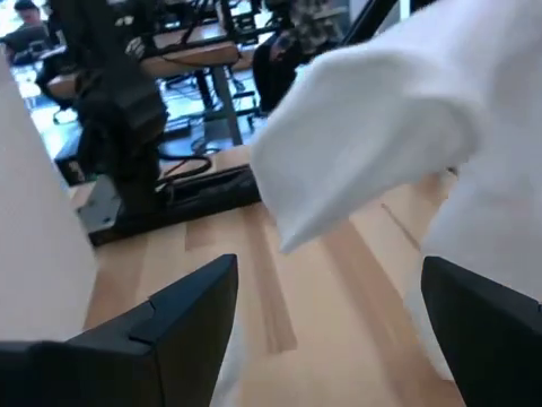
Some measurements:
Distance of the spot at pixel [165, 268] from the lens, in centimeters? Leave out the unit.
38.6
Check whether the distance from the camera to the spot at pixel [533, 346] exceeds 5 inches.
nope
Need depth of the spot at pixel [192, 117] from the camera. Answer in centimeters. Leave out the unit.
270.6
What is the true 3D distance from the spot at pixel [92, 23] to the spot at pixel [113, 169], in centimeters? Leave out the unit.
14.3
